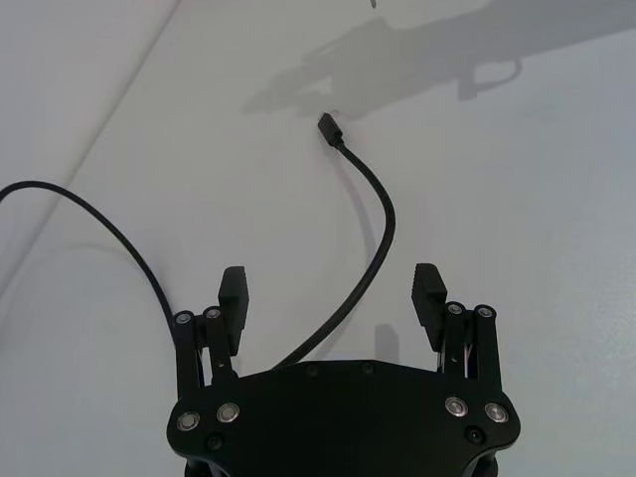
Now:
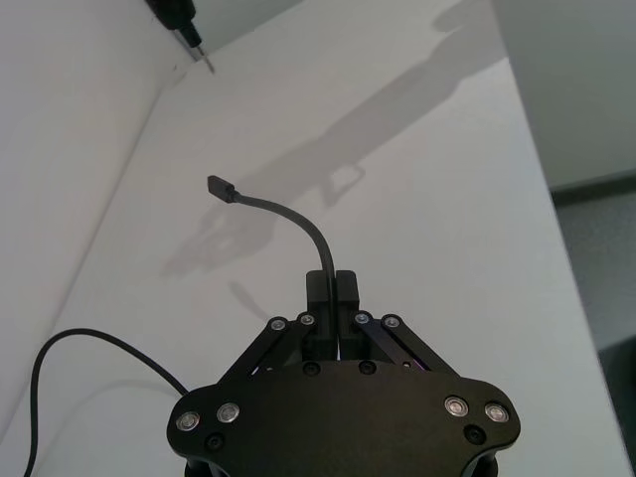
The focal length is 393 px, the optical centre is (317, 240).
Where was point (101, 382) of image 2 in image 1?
[143, 239]
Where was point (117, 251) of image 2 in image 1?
[172, 96]
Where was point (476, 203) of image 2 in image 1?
out of view
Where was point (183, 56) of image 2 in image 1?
out of view
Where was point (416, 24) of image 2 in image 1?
out of view
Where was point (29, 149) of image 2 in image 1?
out of view
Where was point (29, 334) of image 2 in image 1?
[66, 164]
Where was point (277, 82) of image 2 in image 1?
out of view
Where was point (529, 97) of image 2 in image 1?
out of view
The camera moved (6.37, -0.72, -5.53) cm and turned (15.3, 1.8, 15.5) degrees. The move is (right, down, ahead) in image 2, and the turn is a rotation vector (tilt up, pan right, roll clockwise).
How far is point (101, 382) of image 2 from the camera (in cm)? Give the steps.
In image 1: (143, 239)
Lens distortion: small
With the camera's turn undone = (143, 239) rotated by (-15.3, -1.8, -15.5) degrees = (140, 399)
Disparity in x = 140 - 101 = 39 px
Pixels from centre = 140 - 317 = -177 px
Depth = (focal length · move right - pixels from centre · move ahead) / disparity = (393 · 6.37 - (-177) · (-5.53)) / 39 = (2503.41 - 978.81) / 39 = 1524.6 / 39 = 39.1 cm
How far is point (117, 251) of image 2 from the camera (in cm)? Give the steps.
In image 1: (172, 96)
Lens distortion: small
With the camera's turn undone = (172, 96) rotated by (-15.3, -1.8, -15.5) degrees = (146, 248)
Disparity in x = 146 - 117 = 29 px
Pixels from centre = 146 - 317 = -171 px
Depth = (focal length · move right - pixels from centre · move ahead) / disparity = (393 · 6.37 - (-171) · (-5.53)) / 29 = (2503.41 - 945.63) / 29 = 1557.78 / 29 = 53.7 cm
